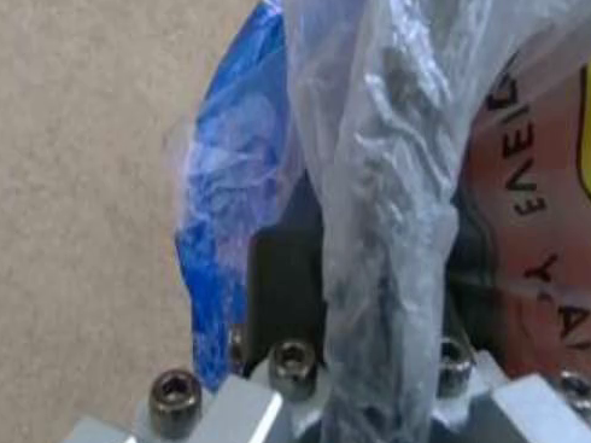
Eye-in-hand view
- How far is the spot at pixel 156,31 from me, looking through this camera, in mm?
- 473 mm
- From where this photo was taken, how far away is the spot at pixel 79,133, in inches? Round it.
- 17 in
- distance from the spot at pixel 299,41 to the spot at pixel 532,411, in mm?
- 74 mm
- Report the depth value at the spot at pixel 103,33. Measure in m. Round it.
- 0.46 m
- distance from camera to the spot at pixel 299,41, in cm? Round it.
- 13 cm
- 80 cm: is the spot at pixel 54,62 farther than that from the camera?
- No
